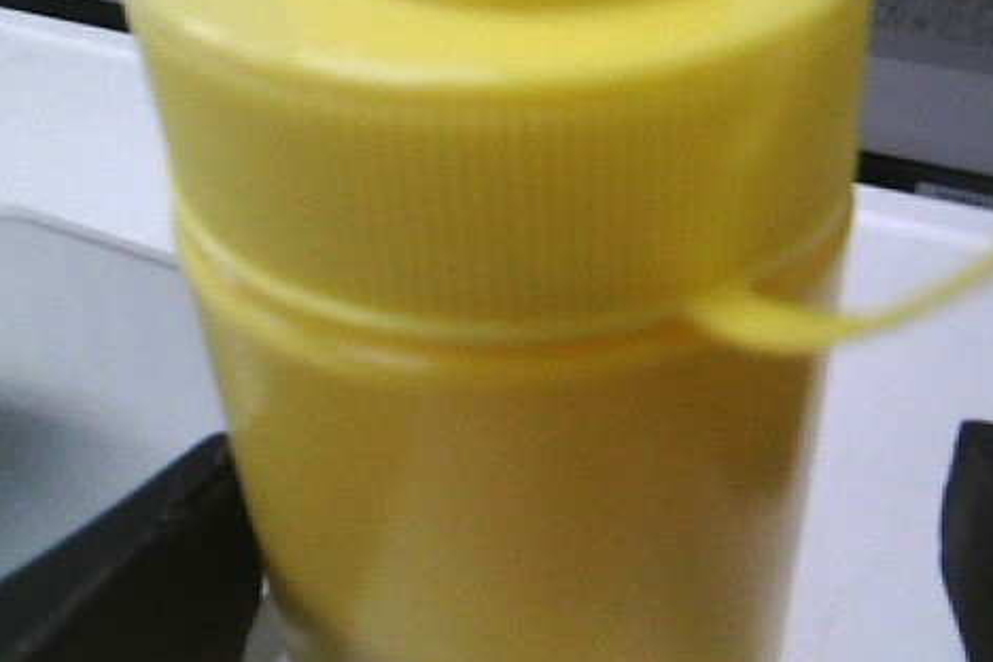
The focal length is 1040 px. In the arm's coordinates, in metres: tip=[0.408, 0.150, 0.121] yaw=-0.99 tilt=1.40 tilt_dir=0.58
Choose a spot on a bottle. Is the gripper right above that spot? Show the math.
Bottle: pixel (508, 43)
Going straight down, the gripper lands at: (629, 506)
Offset right in the image ≈ -0.007 m
Offset up in the image ≈ -0.023 m (measured parallel to the ground, though from here the point appears above the landing spot)
Image right, in the arm's axes = (cos(yaw), sin(yaw)) = (cos(-0.99), sin(-0.99)) = (0.549, -0.836)
Image up, in the arm's axes = (-sin(yaw), cos(yaw)) = (0.836, 0.549)
Move = offset right × image right + offset up × image up = -0.007 × (0.549, -0.836) + (-0.023) × (0.836, 0.549) = (-0.023, -0.007) m
Goal = tip + move = (0.408, 0.150) + (-0.023, -0.007) = (0.385, 0.143) m
Distance to move = √((-0.023)² + (-0.007)²) = 0.024 m
Lined up (within 0.02 m)? 0.024 ≥ 0.02, so no
